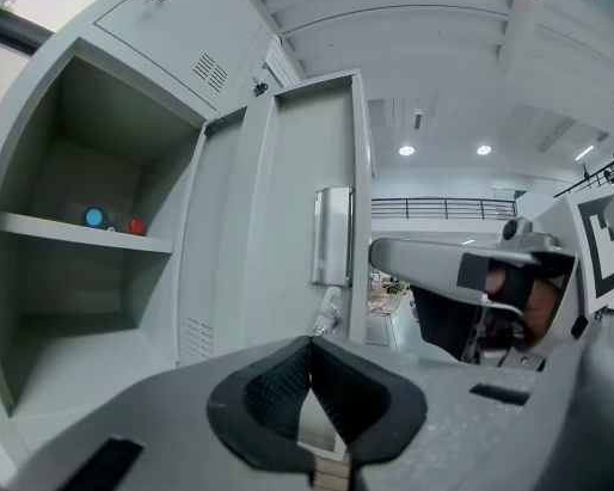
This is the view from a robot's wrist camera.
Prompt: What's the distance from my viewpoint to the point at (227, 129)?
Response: 25.0 cm

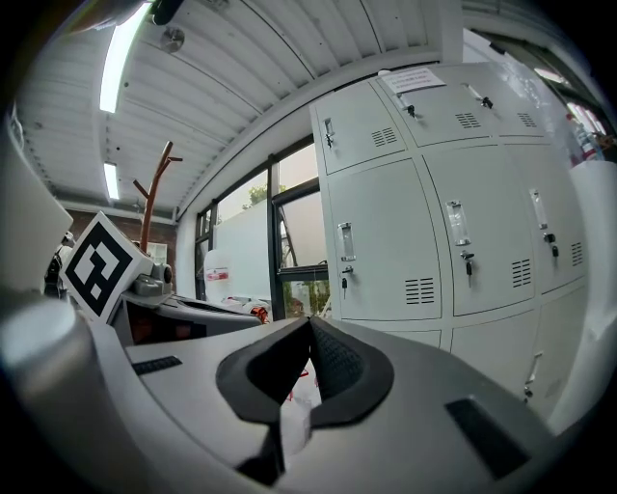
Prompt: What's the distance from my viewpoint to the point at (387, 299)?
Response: 32.9 cm

